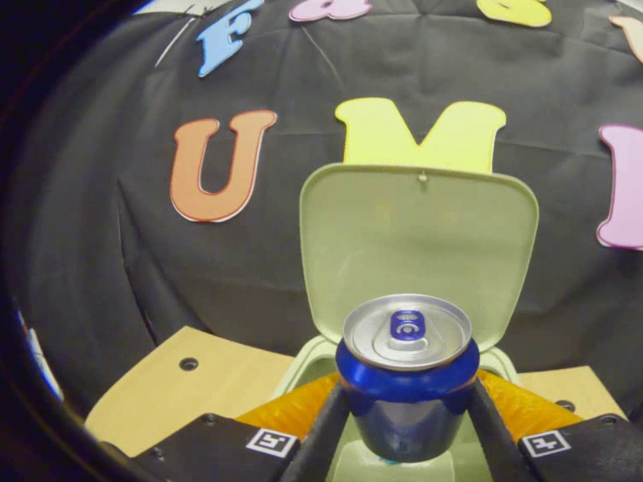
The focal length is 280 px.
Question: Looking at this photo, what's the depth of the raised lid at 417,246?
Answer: Looks like 19.6 cm.

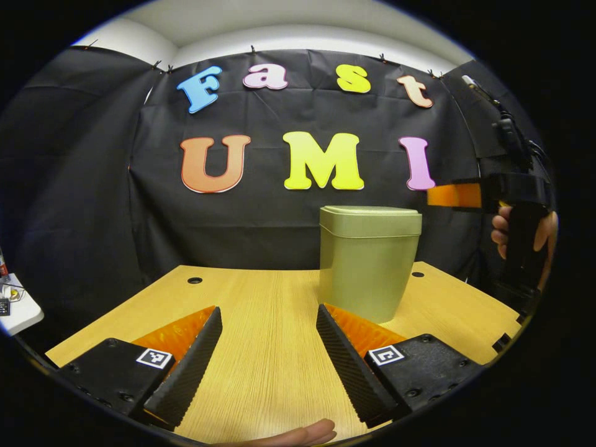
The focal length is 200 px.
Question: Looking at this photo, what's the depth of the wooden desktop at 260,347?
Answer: Looks like 31.3 cm.

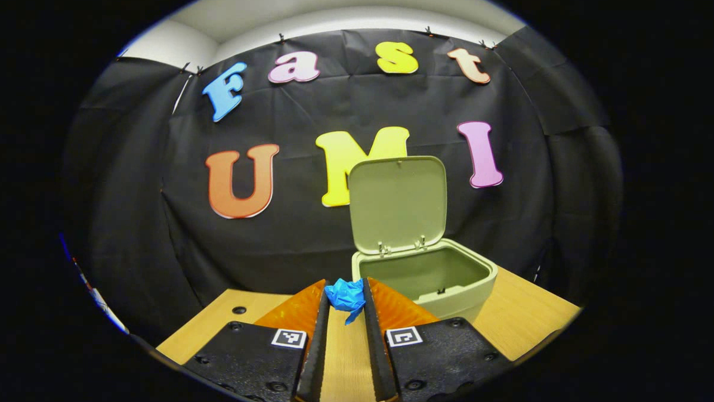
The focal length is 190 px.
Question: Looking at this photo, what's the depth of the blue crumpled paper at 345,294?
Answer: Looks like 12.0 cm.

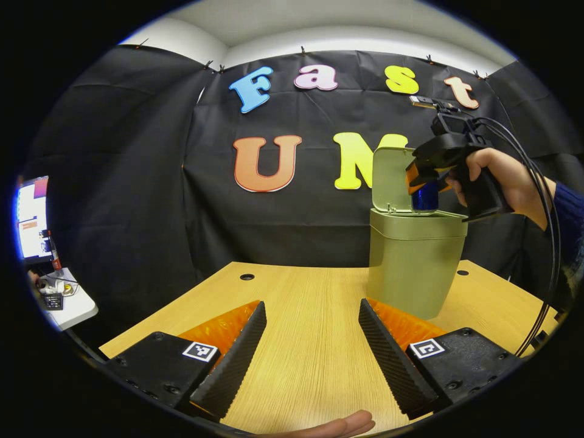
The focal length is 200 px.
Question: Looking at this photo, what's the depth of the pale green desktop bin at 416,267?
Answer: Looks like 31.1 cm.

